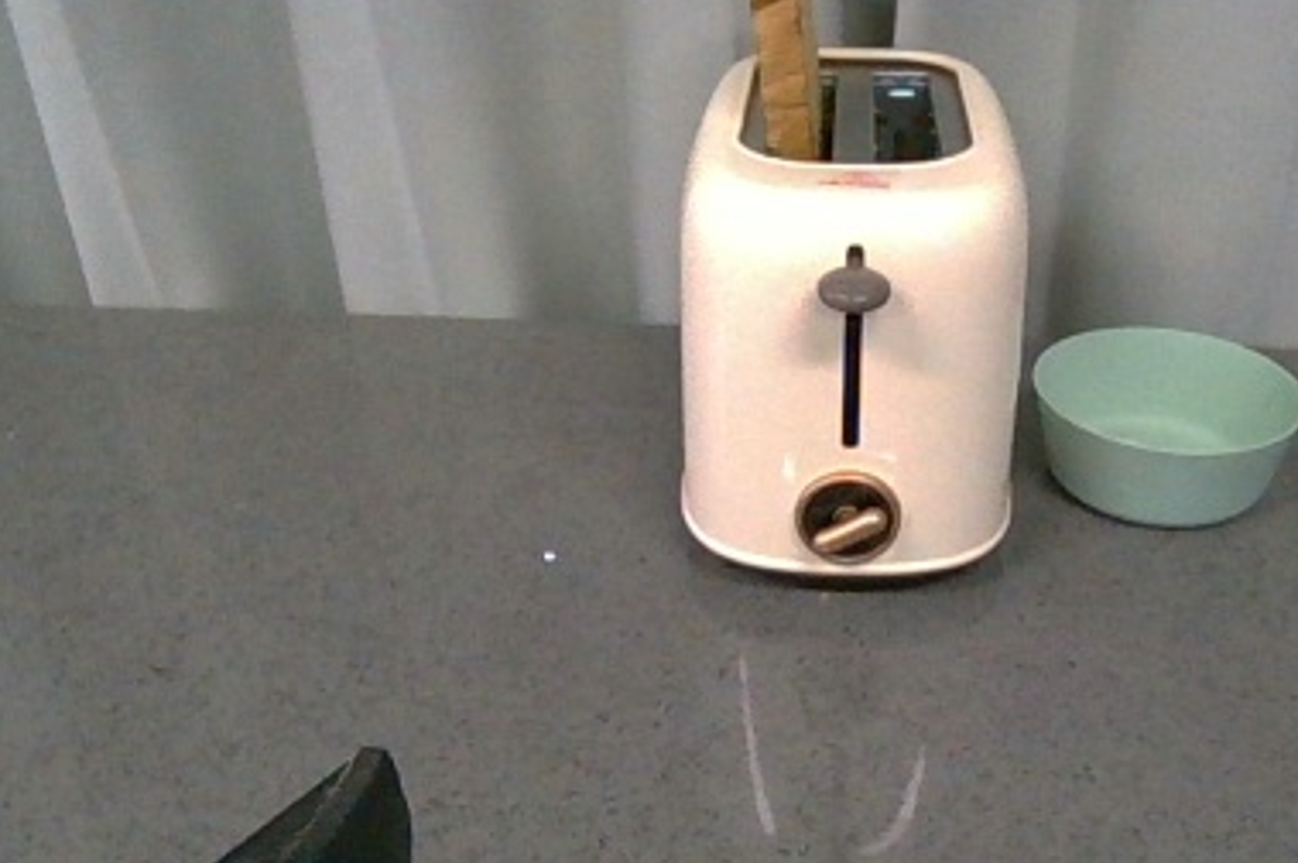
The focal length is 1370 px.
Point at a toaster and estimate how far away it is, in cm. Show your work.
Location: (854, 285)
Endpoints: (683, 313), (1022, 313)
Size in pixels = 1022 − 683 = 339 px
Actual size ≈ 12.3 cm
Depth = focal length × actual size ÷ size in pixels = 1370 × 12.3 ÷ 339 = 49.7 cm
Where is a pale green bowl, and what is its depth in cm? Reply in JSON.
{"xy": [1149, 464], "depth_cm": 56.7}
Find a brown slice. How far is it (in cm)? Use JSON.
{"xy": [785, 11], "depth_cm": 49.9}
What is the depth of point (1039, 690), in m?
0.50
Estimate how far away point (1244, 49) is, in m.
0.66
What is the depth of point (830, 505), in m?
0.51
